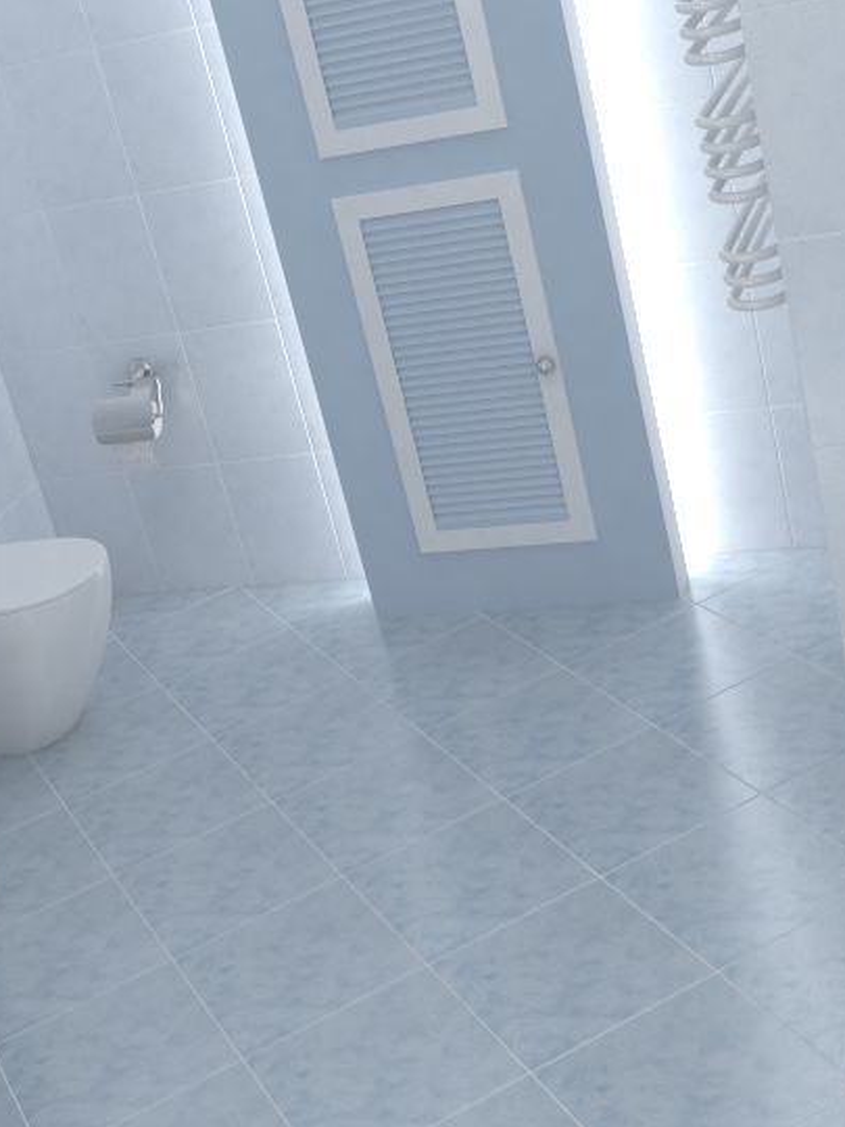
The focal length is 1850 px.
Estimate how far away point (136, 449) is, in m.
4.276
